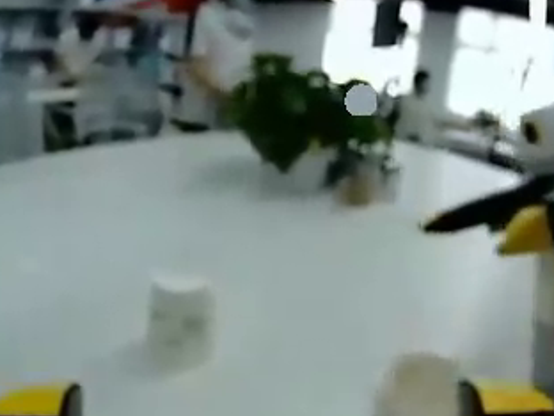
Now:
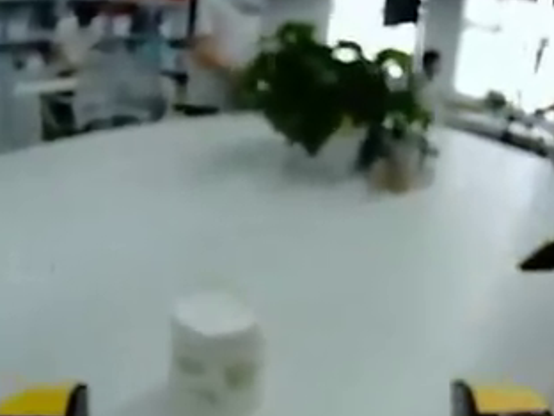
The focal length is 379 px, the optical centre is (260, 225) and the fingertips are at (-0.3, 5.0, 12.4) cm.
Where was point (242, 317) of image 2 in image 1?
[201, 281]
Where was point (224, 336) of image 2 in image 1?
[185, 293]
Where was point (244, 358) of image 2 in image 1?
[197, 311]
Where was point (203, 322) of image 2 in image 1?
[171, 284]
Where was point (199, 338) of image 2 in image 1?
[167, 295]
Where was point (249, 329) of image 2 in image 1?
[204, 288]
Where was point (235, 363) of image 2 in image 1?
[190, 314]
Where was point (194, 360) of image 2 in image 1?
[162, 311]
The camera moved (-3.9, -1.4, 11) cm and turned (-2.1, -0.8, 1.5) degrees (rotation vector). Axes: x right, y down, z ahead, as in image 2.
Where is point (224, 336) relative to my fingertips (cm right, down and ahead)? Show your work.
In image 1: (185, 293)
Lens distortion: small
Without the rotation = (185, 293) rotated by (2.1, 0.8, -1.5) degrees = (193, 280)
Disparity in y = 280 − 336 = -56 px
Pixels from centre = 280 − 225 = 55 px
Depth = (focal length × move down − pixels from centre × move ahead) ÷ disparity = (379 × (-1.4) − 55 × 11) ÷ (-56) = (-530.6 − 605) ÷ (-56) = -1135.6 ÷ (-56) = 20.3 cm
Right of the camera ≈ -2.0 cm
Down from the camera ≈ 6.2 cm
Offset = (right, down, depth) − fingertips = (-2.0, 6.2, 20.3) − (-0.3, 5.0, 12.4) = (-1.7, 1.2, 7.9) cm
Between the fingers? no
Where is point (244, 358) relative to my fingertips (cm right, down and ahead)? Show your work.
In image 1: (197, 311)
Lens distortion: small
Without the rotation = (197, 311) rotated by (2.1, 0.8, -1.5) degrees = (205, 298)
Disparity in y = 298 − 358 = -60 px
Pixels from centre = 298 − 225 = 73 px
Depth = (focal length × move down − pixels from centre × move ahead) ÷ disparity = (379 × (-1.4) − 73 × 11) ÷ (-60) = (-530.6 − 803) ÷ (-60) = -1333.6 ÷ (-60) = 22.2 cm
Right of the camera ≈ -1.0 cm
Down from the camera ≈ 8.1 cm
Offset = (right, down, depth) − fingertips = (-1.0, 8.1, 22.2) − (-0.3, 5.0, 12.4) = (-0.7, 3.1, 9.8) cm
Between the fingers? no
